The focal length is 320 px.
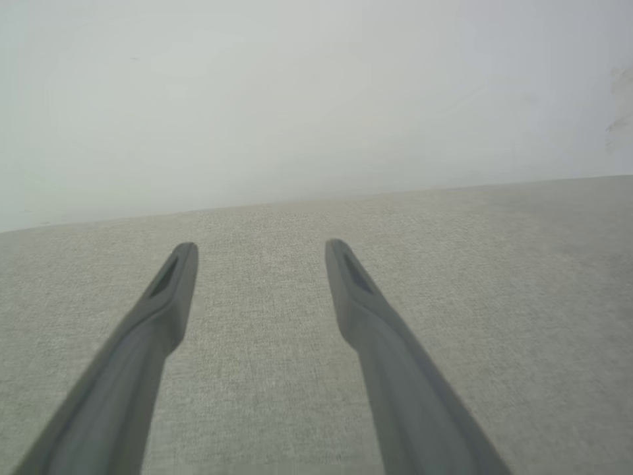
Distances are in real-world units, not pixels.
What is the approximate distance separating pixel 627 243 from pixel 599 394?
0.202 metres

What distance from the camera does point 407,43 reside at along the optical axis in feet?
1.658

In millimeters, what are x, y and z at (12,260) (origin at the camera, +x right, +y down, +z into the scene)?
(-308, 24, 287)

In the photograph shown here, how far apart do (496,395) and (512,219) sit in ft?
0.736

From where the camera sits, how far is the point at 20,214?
0.533 metres

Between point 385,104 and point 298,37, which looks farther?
point 385,104

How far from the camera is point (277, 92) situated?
50.5cm

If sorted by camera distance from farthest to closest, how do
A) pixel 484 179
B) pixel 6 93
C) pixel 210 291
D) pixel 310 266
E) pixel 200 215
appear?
pixel 484 179
pixel 6 93
pixel 200 215
pixel 310 266
pixel 210 291

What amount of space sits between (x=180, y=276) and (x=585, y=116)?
804 mm

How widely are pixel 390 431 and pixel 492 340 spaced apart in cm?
18.6

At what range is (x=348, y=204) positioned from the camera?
15.61 inches

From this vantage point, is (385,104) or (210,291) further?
(385,104)

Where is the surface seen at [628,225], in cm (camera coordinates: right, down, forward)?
(31.7, -1.2, 34.9)

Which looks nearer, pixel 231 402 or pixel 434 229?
pixel 231 402

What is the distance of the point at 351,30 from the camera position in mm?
480

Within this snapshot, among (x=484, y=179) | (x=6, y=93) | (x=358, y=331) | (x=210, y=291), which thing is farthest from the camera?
(x=484, y=179)

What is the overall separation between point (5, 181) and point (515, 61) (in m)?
0.909

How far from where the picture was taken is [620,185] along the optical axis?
45.8 cm

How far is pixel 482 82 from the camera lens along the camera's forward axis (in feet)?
1.846

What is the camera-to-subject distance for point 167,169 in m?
0.538

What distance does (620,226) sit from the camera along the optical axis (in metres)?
0.348

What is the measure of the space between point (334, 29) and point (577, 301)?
1.484 ft

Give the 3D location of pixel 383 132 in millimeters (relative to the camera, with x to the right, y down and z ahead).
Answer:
(117, -185, 575)
